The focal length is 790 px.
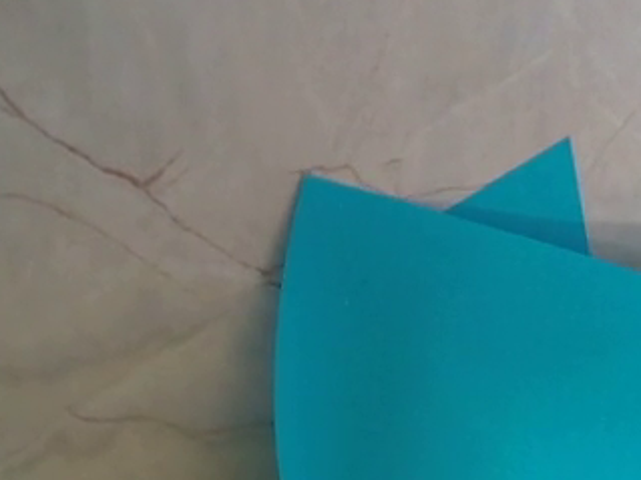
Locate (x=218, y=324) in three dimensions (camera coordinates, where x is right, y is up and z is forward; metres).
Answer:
(-0.010, -0.008, 0.073)

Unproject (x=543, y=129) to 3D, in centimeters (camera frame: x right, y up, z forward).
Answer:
(2.3, 1.1, 8.3)

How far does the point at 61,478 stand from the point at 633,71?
7.1cm

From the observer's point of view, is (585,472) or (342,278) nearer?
(342,278)

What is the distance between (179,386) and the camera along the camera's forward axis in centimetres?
7.4

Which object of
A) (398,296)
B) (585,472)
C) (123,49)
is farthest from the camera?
(585,472)

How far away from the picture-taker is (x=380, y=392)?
86 millimetres

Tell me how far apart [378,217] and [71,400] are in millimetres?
33

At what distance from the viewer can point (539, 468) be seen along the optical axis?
101mm

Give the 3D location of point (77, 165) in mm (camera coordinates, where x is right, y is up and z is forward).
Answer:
(-19, 6, 63)

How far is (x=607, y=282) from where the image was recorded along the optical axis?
9.4cm

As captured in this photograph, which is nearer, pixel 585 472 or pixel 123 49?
pixel 123 49

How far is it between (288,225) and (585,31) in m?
0.036

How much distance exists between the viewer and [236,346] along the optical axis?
7.5 cm

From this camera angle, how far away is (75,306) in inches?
2.62

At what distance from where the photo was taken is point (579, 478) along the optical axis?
0.105 metres

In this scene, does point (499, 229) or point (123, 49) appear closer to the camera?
point (123, 49)

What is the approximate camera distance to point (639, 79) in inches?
3.40

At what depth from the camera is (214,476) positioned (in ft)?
0.260

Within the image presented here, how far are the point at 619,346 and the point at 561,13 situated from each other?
4.4cm

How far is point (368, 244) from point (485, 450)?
3.5 centimetres

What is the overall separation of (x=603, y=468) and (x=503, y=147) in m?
0.053

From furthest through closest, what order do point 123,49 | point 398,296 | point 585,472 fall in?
point 585,472, point 398,296, point 123,49
